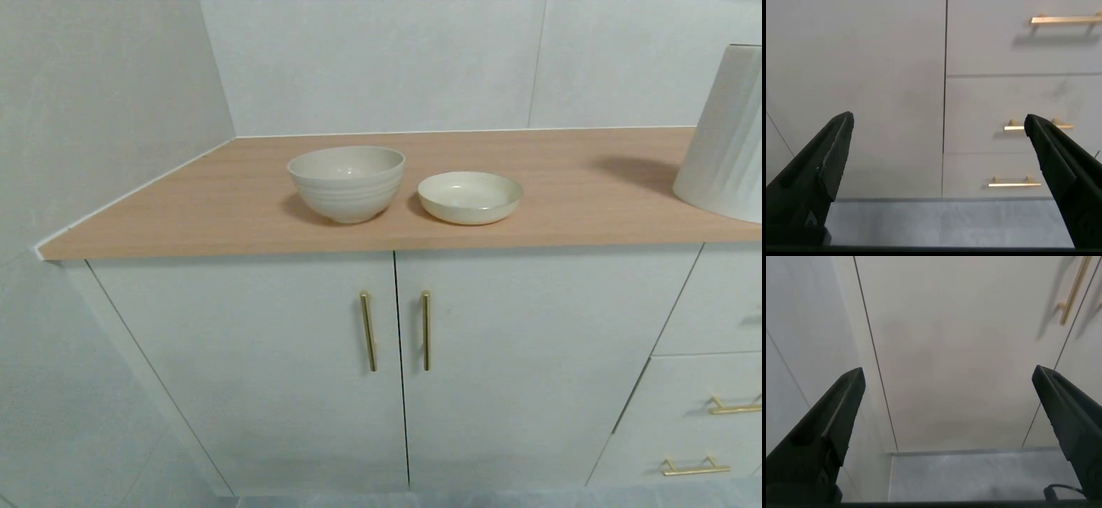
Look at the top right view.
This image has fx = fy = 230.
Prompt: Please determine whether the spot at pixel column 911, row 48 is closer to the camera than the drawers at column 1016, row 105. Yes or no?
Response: Yes

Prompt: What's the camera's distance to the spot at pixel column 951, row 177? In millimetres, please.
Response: 623 millimetres, roughly.

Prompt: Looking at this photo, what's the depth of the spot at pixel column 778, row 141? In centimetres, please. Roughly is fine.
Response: That's 54 centimetres.

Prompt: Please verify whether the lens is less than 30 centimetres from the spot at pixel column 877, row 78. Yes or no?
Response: No

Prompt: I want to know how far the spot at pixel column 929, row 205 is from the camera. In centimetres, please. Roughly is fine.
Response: Somewhere near 78 centimetres.

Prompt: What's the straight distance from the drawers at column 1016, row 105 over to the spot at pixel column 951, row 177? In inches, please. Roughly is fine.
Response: They're about 10 inches apart.

